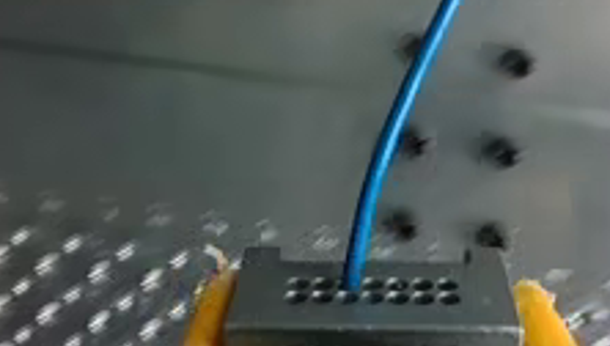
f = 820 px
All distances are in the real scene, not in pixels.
distance from point 130,42 to point 361,97 ... 8cm
point 81,81 depth ... 29cm
measured depth of point 210,113 ... 28cm
lens-to-point 377,116 distance ... 27cm
point 130,42 depth from viewpoint ... 28cm
depth to point 361,97 ... 27cm
